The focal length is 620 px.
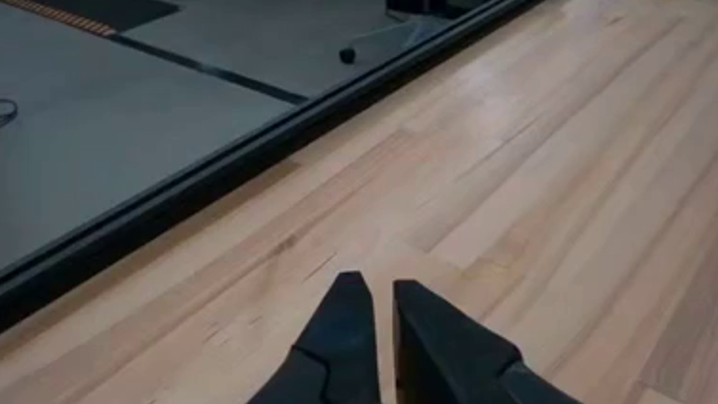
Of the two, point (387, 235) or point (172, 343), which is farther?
point (387, 235)

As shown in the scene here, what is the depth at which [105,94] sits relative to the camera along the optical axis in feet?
8.43

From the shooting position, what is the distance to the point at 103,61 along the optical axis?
2.87 m

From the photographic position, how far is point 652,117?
1.425ft

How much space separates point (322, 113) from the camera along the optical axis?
1.449ft

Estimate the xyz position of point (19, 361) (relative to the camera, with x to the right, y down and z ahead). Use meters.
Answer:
(-0.156, 0.073, 0.282)

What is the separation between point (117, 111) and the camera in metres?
2.44

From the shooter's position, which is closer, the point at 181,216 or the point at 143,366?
the point at 143,366

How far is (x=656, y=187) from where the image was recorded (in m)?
0.36

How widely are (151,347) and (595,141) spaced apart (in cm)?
30.4

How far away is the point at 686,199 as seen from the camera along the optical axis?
0.35 metres

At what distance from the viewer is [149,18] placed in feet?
11.02

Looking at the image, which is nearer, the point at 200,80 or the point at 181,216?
the point at 181,216

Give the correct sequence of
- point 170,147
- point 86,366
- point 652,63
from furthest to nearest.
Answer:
point 170,147 > point 652,63 > point 86,366

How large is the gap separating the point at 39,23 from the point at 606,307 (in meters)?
3.78

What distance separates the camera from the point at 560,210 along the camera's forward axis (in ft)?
1.16

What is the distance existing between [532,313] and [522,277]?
26mm

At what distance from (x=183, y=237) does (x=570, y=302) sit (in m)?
0.21

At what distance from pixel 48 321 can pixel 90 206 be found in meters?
1.72

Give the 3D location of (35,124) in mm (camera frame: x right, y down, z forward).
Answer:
(-1255, -298, 2379)

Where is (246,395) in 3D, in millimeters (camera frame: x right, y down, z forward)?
(-47, 82, 259)

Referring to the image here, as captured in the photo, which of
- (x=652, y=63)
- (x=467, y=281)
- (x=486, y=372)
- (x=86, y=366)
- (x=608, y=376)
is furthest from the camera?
(x=652, y=63)

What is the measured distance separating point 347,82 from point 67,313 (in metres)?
0.26
